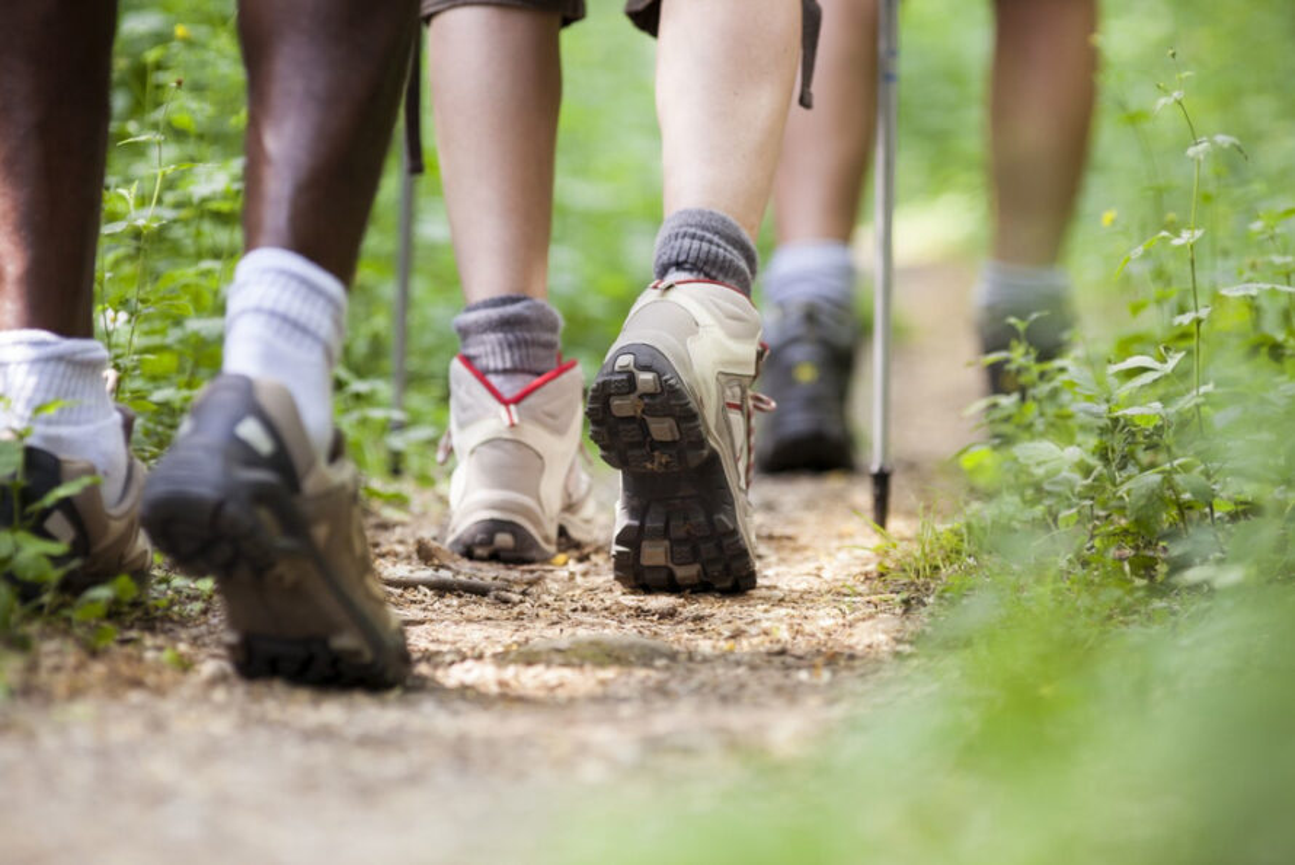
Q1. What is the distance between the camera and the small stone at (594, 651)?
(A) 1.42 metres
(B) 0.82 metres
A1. (A)

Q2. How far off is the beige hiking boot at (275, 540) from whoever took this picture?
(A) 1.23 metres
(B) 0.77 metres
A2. (A)

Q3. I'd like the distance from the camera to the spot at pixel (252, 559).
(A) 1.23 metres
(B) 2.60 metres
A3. (A)

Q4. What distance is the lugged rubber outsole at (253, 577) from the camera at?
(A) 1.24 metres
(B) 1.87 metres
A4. (A)

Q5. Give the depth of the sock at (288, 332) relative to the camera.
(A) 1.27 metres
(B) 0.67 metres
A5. (A)

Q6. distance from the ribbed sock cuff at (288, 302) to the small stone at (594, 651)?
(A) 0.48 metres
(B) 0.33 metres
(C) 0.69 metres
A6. (B)

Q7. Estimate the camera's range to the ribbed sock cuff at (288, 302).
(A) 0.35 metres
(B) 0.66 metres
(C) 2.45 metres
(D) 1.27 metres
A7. (D)

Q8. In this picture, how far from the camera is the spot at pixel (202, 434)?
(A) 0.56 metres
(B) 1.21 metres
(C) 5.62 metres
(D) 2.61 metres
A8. (B)

